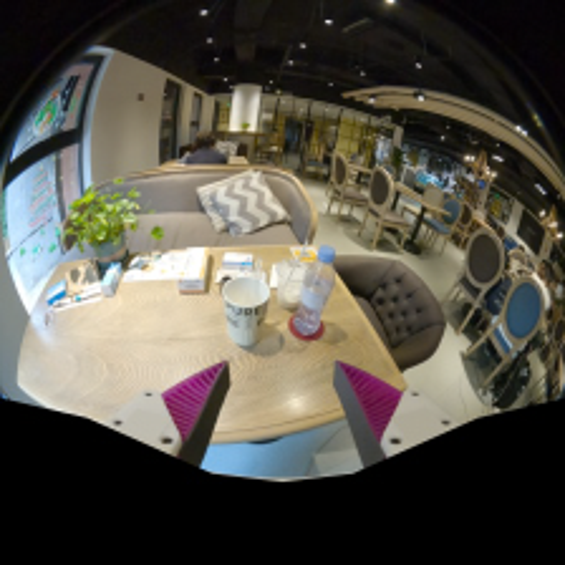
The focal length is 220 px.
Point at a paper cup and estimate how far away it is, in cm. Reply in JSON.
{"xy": [245, 321], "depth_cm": 40.6}
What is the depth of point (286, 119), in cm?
510.3
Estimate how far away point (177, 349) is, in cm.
42.7
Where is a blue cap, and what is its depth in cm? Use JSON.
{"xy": [326, 253], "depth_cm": 39.5}
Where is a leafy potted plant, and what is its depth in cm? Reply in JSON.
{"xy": [102, 220], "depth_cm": 45.9}
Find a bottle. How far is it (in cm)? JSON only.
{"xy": [319, 283], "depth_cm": 41.7}
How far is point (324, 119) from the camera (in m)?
5.155
